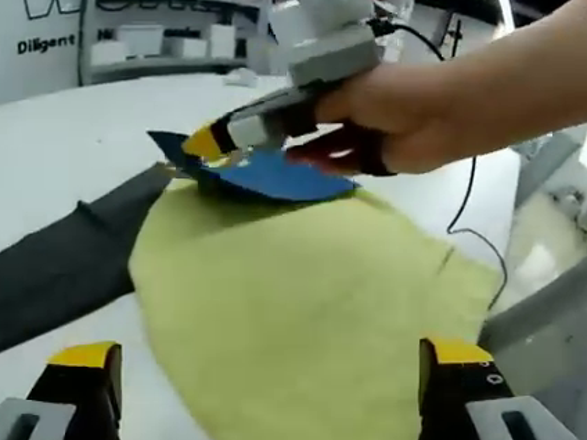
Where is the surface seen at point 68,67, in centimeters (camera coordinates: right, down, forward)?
(-184.0, -126.7, 165.3)

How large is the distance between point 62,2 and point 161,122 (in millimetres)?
2279

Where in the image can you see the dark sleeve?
[2,287]

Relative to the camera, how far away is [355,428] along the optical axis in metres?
0.161

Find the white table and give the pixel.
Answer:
[2, 165]

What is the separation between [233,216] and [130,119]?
0.399 m

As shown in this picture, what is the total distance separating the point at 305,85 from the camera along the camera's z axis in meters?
0.187

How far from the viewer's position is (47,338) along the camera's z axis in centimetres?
15.0

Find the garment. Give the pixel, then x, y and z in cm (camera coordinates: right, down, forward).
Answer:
(291, 323), at (-0.1, 8.3, 22.8)

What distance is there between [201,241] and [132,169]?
184 millimetres

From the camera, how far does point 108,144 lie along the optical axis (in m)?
0.418

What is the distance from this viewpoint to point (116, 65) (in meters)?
1.540

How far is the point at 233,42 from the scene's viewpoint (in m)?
2.172

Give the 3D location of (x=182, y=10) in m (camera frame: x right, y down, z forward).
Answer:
(-1.014, -1.980, 2.110)

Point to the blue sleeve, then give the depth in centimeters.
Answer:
(270, 175), 41.8 centimeters

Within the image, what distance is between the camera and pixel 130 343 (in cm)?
17.5

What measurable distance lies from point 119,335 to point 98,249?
0.099 m

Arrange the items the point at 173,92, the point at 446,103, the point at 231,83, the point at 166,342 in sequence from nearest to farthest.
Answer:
the point at 446,103, the point at 166,342, the point at 173,92, the point at 231,83

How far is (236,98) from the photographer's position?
0.797 m

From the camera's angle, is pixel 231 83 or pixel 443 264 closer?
pixel 443 264

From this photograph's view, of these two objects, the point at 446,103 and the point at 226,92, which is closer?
the point at 446,103
